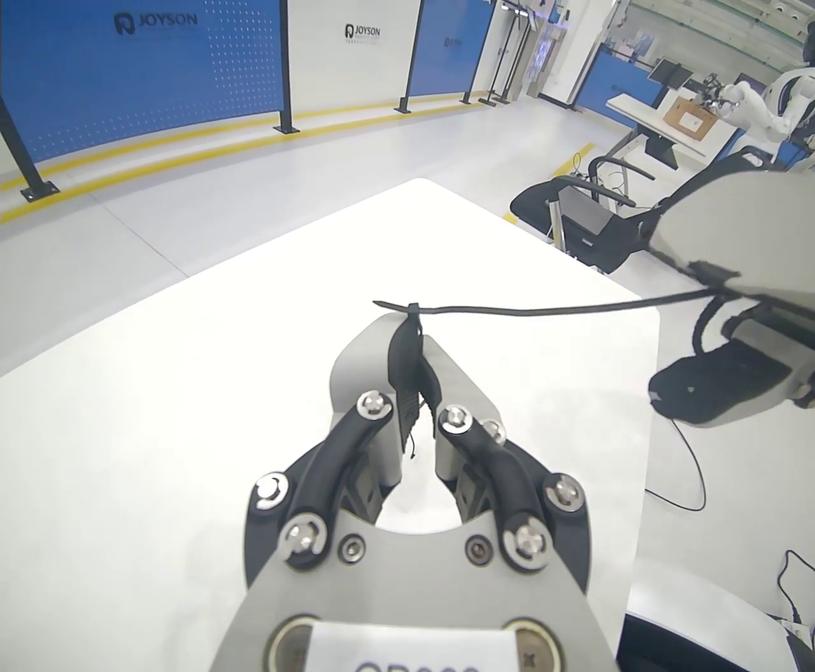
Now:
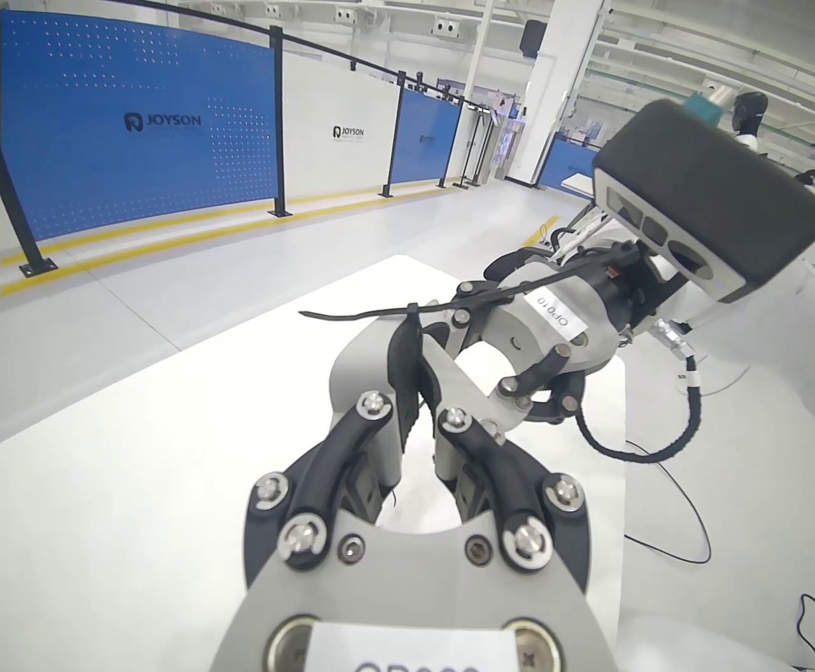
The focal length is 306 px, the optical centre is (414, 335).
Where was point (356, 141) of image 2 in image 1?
[372, 43]
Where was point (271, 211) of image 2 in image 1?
[277, 127]
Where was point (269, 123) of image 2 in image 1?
[272, 19]
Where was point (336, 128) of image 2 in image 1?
[349, 27]
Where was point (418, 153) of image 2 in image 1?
[441, 60]
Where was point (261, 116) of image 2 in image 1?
[263, 12]
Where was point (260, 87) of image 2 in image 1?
out of view
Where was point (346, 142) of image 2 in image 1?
[360, 44]
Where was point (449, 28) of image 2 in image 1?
out of view
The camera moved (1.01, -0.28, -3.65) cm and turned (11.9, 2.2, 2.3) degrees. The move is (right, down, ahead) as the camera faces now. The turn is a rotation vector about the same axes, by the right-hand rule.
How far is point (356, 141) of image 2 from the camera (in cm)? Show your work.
Match in image 1: (372, 43)
Lens distortion: too large to triangulate
Depth by eye ≈ 264.7 cm
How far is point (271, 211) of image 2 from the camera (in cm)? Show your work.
Match in image 1: (277, 127)
Lens distortion: too large to triangulate
Depth by eye ≈ 231.5 cm
